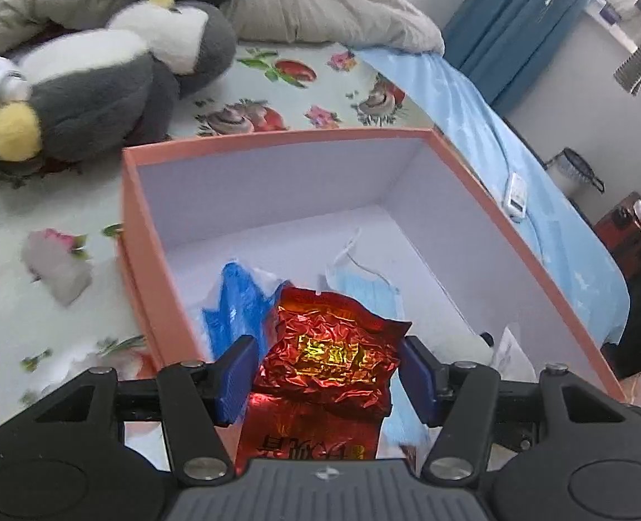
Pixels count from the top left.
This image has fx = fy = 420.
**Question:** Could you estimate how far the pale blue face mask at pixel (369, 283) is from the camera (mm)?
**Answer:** Depth: 410 mm.

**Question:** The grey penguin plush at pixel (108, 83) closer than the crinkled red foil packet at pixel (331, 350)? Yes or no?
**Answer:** No

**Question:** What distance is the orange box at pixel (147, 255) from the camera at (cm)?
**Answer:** 22.8 cm.

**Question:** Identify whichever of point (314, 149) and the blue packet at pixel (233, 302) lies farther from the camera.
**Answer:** Point (314, 149) is deeper.

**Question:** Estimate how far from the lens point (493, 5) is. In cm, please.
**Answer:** About 189.1 cm.

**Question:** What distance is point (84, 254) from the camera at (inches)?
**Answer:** Roughly 12.3 in.

